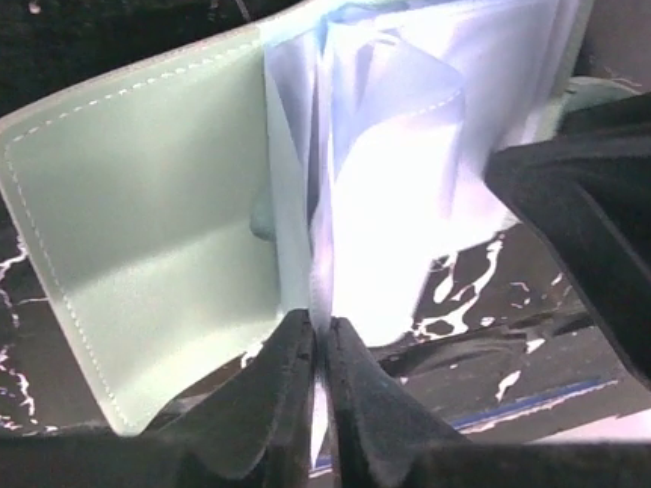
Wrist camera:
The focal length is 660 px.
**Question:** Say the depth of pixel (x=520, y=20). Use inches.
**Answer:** approx. 6.8 in

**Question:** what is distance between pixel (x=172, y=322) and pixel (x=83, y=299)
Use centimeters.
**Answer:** approx. 3.1 cm

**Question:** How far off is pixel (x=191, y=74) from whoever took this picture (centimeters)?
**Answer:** approx. 15.5 cm

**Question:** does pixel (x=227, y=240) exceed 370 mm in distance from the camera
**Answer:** nope

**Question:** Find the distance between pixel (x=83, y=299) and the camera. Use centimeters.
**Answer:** approx. 19.6 cm

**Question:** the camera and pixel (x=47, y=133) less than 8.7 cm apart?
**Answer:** nope

